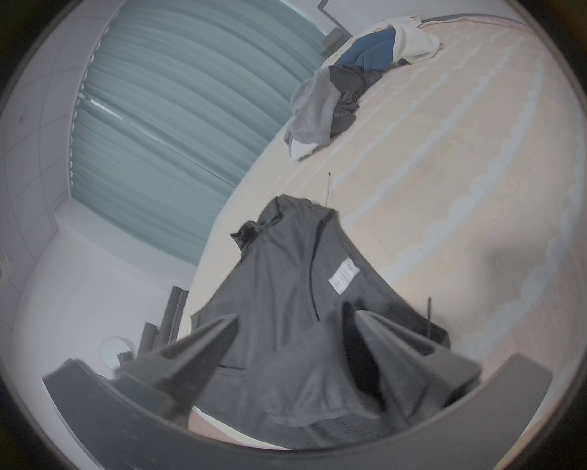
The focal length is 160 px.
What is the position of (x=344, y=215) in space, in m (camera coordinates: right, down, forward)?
(0.063, -0.023, 0.186)

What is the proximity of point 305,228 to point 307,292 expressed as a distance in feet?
0.301

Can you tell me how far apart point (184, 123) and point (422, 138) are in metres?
1.659

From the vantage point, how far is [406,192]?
5.20 inches

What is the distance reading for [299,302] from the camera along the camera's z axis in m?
0.174

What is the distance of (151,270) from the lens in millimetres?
1789

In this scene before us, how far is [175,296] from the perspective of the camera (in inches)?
73.60

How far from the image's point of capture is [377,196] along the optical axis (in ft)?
0.522

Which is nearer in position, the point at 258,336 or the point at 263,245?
the point at 258,336

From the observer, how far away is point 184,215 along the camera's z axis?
1676mm

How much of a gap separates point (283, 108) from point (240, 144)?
49.0cm

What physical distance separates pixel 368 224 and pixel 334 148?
200 mm

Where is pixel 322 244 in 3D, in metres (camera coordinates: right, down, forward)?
(0.036, 0.011, 0.192)

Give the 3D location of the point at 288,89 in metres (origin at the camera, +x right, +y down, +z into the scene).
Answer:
(-0.035, -1.206, 1.026)

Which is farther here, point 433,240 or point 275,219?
point 275,219

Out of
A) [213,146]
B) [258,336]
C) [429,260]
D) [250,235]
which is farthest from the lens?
[213,146]

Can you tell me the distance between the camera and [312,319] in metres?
0.149

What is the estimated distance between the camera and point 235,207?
90.1 cm

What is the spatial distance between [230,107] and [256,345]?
1555 millimetres

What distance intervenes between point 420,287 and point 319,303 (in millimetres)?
97

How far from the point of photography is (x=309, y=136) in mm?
293

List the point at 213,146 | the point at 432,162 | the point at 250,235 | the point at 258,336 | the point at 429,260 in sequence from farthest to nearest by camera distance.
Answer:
the point at 213,146 → the point at 250,235 → the point at 258,336 → the point at 432,162 → the point at 429,260

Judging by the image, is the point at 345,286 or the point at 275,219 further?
the point at 275,219
